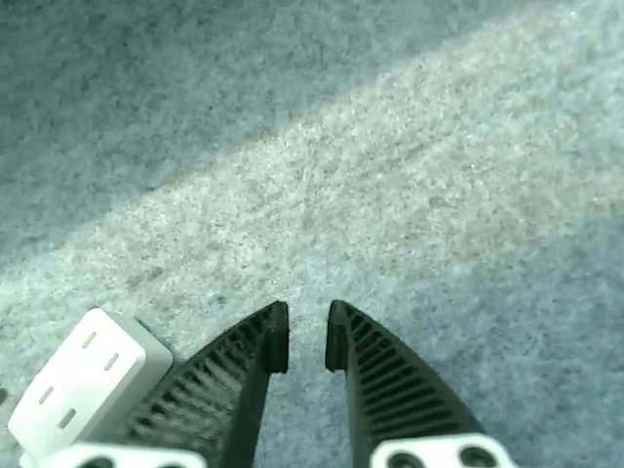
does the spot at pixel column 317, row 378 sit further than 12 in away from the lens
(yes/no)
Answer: no
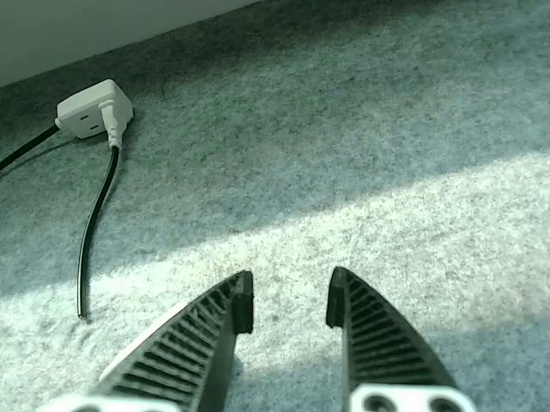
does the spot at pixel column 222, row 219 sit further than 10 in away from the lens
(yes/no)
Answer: no
